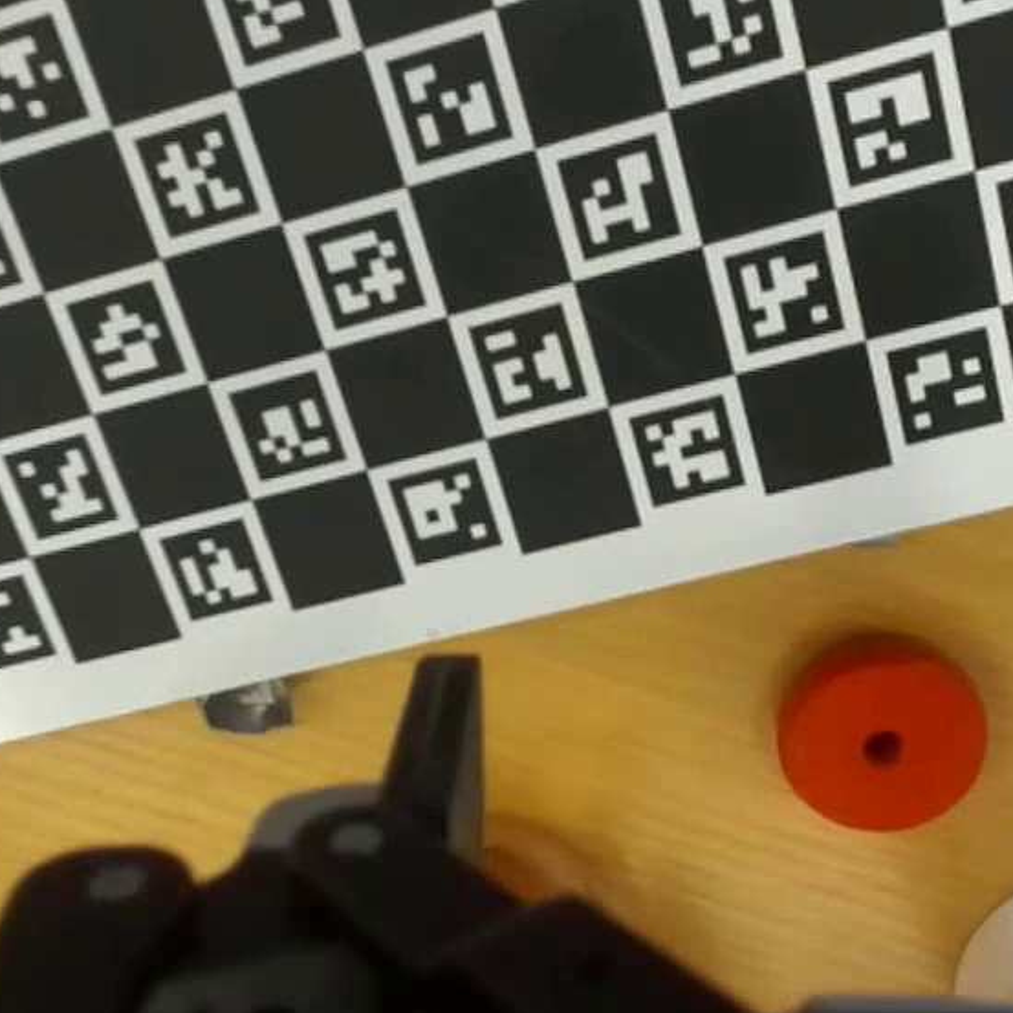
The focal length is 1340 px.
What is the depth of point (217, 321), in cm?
20.8
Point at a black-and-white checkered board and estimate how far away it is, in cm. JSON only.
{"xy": [535, 233], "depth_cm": 20.0}
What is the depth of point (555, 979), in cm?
9.0
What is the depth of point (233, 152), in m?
0.20
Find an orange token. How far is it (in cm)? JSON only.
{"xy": [885, 715], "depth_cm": 23.7}
